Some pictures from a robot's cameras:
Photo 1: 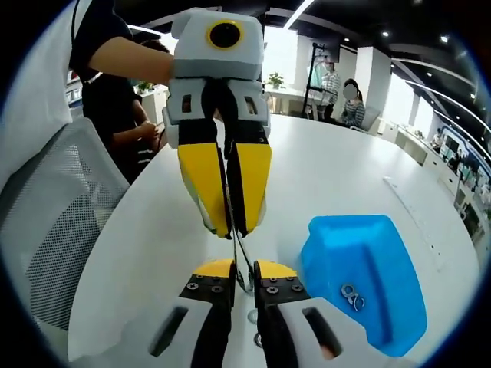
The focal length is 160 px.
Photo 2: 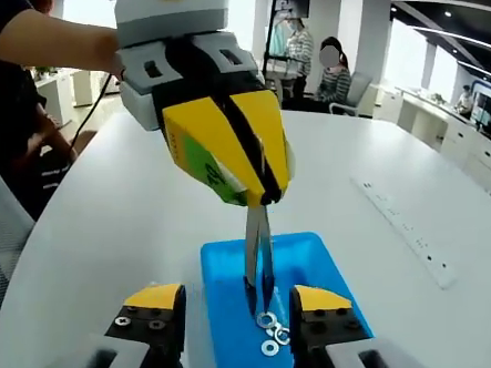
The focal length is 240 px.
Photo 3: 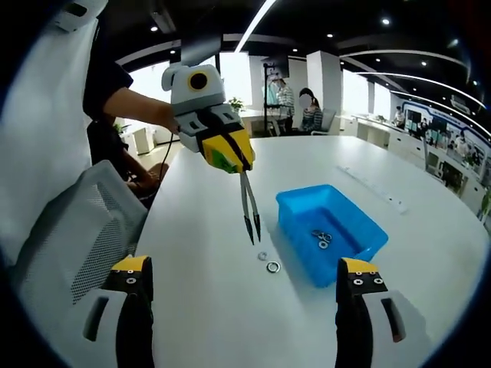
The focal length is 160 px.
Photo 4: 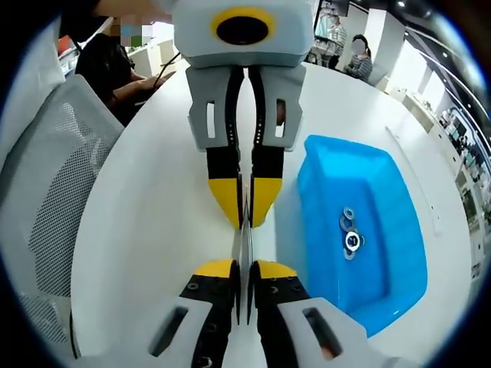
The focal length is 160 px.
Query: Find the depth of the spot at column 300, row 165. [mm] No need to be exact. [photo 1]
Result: 320 mm
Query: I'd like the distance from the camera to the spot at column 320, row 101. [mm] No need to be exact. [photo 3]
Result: 3436 mm
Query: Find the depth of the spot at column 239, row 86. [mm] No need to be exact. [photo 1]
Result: 117 mm
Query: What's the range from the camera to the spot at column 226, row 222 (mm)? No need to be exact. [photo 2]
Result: 314 mm
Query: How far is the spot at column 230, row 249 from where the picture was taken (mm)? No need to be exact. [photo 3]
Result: 235 mm
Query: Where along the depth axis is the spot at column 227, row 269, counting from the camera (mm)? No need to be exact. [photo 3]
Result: 203 mm
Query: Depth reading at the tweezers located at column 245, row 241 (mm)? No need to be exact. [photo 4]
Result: 131 mm
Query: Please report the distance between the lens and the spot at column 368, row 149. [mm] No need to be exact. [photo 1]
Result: 467 mm
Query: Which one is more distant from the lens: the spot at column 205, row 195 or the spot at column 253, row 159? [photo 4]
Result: the spot at column 205, row 195
